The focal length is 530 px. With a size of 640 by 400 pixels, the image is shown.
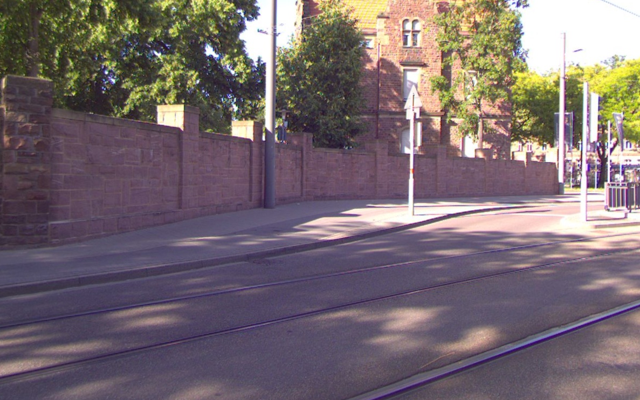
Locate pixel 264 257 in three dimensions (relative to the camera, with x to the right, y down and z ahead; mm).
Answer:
(-969, 942, 9146)

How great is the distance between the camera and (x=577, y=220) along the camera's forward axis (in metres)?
15.9

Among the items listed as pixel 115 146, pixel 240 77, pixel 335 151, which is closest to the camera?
pixel 115 146

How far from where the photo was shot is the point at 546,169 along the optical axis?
37.7 meters

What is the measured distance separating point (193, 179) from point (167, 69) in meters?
19.1

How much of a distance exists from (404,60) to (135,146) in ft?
117

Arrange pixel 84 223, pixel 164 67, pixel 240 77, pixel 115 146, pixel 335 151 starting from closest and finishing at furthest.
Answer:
pixel 84 223 → pixel 115 146 → pixel 335 151 → pixel 164 67 → pixel 240 77

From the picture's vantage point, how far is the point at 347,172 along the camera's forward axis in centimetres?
2344

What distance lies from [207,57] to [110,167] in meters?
24.5

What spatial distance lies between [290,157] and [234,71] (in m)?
15.9

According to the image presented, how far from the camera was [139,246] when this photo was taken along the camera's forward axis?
878 cm

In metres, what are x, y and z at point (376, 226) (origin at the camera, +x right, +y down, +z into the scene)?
(1.37, 0.63, 13.39)

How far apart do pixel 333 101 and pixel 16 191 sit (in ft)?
60.1

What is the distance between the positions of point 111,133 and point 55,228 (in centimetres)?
229

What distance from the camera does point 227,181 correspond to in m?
15.3

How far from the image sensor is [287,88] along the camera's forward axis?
85.1 feet

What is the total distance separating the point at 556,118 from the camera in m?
37.6

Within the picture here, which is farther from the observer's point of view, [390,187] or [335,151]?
[390,187]

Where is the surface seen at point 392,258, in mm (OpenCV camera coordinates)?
(1228, 958, 9359)

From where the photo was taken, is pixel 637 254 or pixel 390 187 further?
pixel 390 187

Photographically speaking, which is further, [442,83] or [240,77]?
[442,83]

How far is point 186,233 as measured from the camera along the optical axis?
10.5 meters

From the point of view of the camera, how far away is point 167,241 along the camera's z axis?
9326 mm
